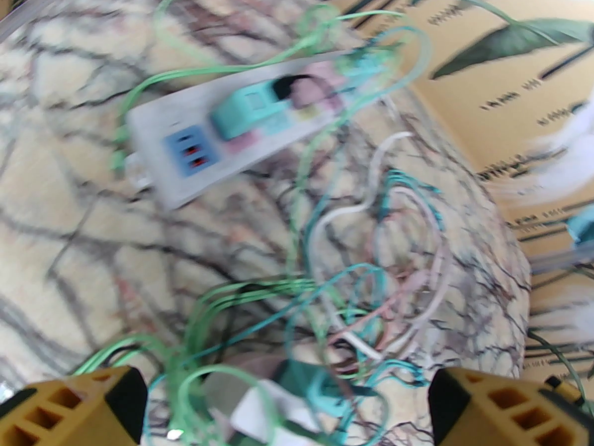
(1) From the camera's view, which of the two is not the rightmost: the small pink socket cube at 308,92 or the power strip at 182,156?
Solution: the power strip
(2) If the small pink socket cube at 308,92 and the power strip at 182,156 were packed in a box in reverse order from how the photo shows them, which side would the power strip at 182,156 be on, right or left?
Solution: right
